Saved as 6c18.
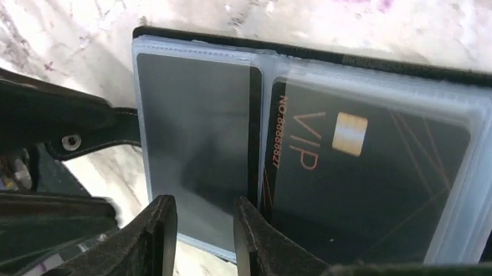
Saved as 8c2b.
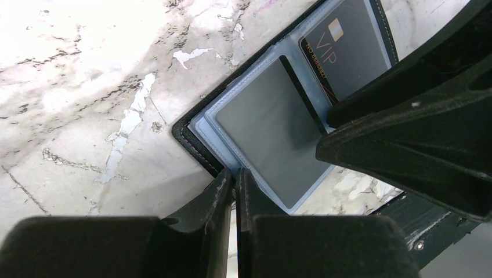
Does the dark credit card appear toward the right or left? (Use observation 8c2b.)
right

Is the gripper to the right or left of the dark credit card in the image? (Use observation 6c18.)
left

